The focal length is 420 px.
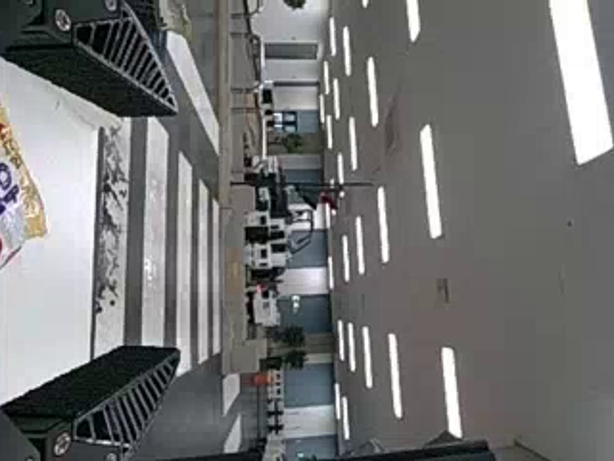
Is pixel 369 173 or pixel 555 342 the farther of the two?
pixel 369 173

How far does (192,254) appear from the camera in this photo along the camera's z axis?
479.9cm

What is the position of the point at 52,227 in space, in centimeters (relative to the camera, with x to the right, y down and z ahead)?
(-38.3, -0.4, 64.8)

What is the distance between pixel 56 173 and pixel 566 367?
2708 millimetres

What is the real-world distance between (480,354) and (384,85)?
15.041 ft

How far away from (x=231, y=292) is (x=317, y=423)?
7.877m

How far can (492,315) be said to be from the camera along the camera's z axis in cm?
325.9

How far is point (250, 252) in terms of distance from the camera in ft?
31.050

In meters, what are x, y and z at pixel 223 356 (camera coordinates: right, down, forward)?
(-1.291, 1.959, 6.572)

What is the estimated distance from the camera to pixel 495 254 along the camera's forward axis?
3.177 m

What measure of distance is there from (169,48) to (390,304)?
15.458ft

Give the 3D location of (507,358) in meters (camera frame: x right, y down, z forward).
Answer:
(1.510, 0.963, 3.047)

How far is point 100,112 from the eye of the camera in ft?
2.498

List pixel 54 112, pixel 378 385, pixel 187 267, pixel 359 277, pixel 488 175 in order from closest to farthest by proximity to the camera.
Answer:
pixel 54 112
pixel 488 175
pixel 187 267
pixel 378 385
pixel 359 277

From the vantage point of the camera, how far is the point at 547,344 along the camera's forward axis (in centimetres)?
253.2

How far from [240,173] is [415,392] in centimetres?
451.8

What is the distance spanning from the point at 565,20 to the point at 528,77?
435mm

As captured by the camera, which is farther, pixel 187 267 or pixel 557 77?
pixel 187 267

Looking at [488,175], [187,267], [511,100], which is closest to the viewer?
[511,100]

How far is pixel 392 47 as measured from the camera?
6.101 meters

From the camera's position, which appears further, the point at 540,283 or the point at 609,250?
the point at 540,283

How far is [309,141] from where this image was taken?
12.194 metres

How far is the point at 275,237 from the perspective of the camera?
10215mm
